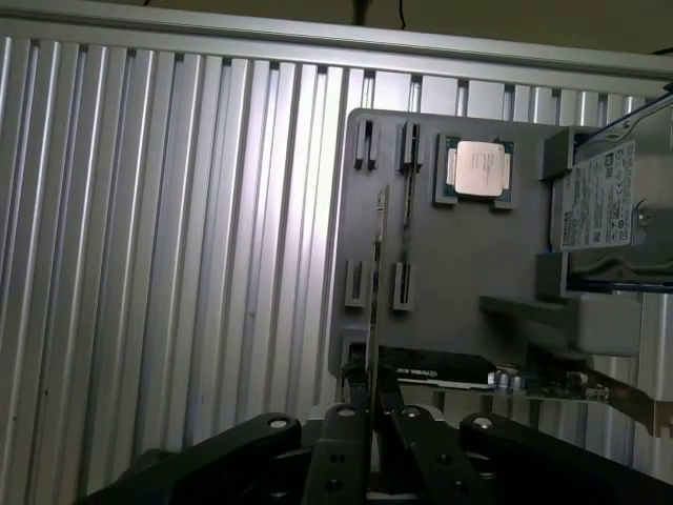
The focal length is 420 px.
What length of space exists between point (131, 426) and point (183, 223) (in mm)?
166

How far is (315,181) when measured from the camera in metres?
0.340

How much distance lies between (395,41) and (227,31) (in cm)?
14.1

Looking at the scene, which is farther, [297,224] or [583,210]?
[297,224]

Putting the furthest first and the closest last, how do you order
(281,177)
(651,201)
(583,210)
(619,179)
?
(281,177)
(583,210)
(619,179)
(651,201)

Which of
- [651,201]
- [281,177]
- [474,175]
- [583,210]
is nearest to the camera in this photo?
[651,201]

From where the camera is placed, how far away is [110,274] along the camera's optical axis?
1.093 ft

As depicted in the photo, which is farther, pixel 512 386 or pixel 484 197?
pixel 484 197

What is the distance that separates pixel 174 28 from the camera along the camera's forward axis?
347mm

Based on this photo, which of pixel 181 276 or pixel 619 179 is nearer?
pixel 619 179

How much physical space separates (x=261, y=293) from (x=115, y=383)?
137 millimetres

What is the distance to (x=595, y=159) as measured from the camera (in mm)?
272

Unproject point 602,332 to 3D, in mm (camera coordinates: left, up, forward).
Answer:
(-125, -36, 192)

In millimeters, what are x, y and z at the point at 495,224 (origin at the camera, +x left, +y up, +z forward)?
(-128, 26, 331)

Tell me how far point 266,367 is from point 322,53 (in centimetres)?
26.4

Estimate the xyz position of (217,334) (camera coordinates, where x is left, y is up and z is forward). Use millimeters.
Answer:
(95, -62, 332)

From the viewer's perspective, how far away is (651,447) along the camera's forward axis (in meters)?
0.333

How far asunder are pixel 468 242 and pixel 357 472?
0.276 m

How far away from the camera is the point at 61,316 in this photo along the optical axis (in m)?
0.330

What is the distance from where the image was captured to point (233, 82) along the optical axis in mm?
343

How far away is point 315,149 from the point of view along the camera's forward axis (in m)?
0.342

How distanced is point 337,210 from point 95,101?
0.221 m

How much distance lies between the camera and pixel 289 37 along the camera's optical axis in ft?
1.135
